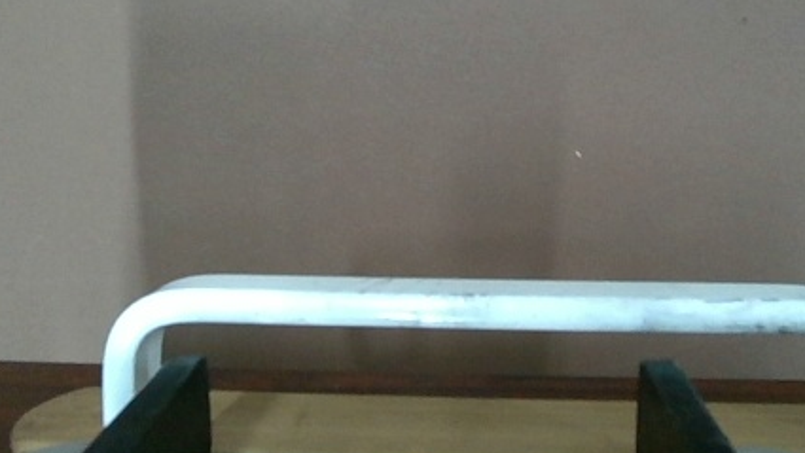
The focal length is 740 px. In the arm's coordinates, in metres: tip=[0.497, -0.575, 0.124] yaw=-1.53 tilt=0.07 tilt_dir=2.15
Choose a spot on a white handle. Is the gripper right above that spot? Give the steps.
White handle: at (502, 304)
Going straight down, the gripper lands at: (466, 232)
Offset right in the image ≈ 0.018 m
Offset up in the image ≈ 0.023 m (measured parallel to the ground, though from here the point appears below the landing spot)
Image right, in the arm's axes = (cos(yaw), sin(yaw)) = (cos(-1.53), sin(-1.53)) = (0.041, -0.999)
Image up, in the arm's axes = (-sin(yaw), cos(yaw)) = (0.999, 0.041)
Move = offset right × image right + offset up × image up = 0.018 × (0.041, -0.999) + 0.023 × (0.999, 0.041) = (0.024, -0.017) m
Target = tip + move = (0.497, -0.575) + (0.024, -0.017) = (0.521, -0.592) m
Length of the move = √(0.024² + (-0.017)²) = 0.029 m
Lined up (within 0.02 m)? 0.029 ≥ 0.02, so no
